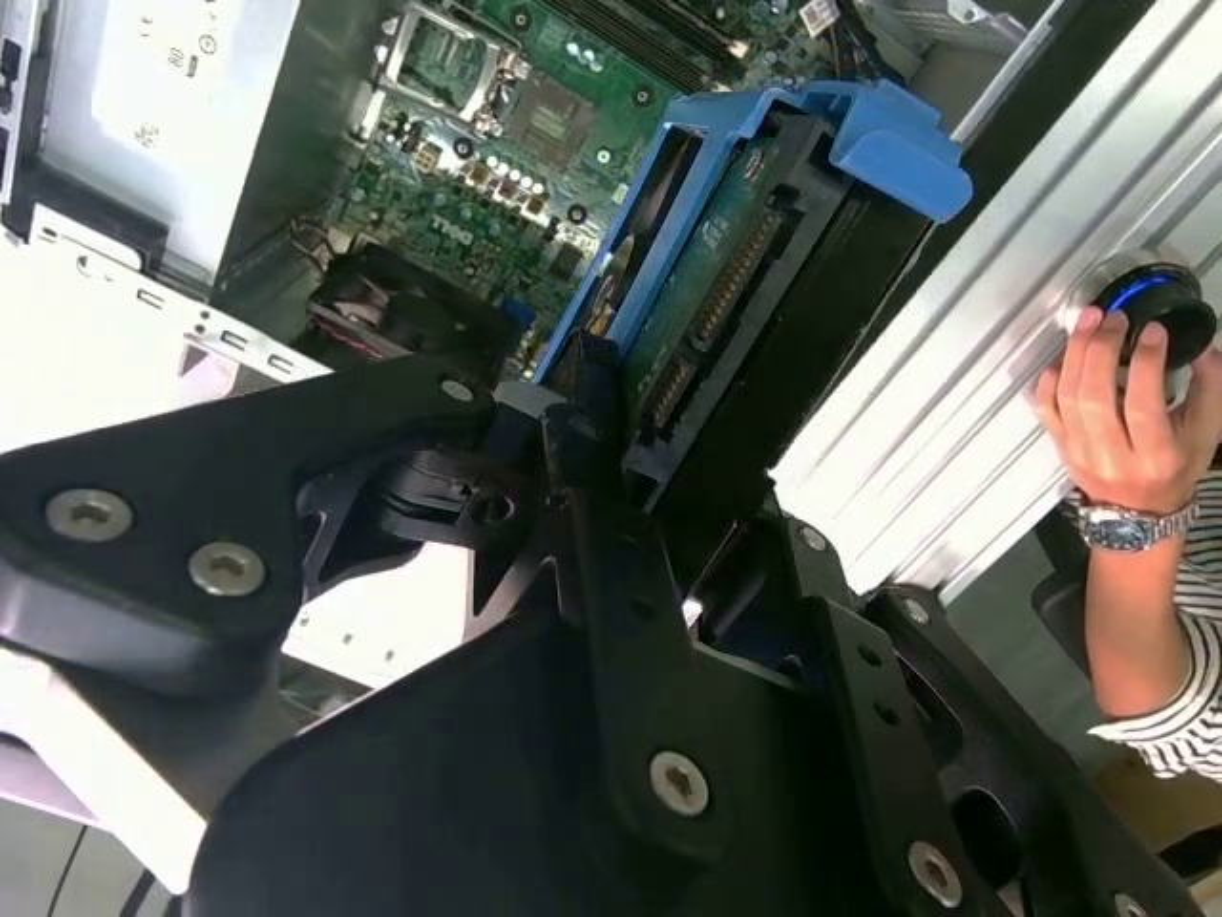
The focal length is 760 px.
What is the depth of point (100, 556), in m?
0.063
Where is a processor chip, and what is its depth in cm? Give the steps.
Pixel: (554, 119)
Edges: (517, 102), (583, 140)
Span in pixels = sqrt((583 - 517)^2 + (140 - 102)^2) = 76 px
True span: about 4.2 cm
Depth = focal length * true span / span in pixels = 760 * 4.2 / 76 = 42.0 cm
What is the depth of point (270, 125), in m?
0.304
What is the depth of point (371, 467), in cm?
9.6
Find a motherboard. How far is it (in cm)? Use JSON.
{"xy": [520, 106], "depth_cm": 41.8}
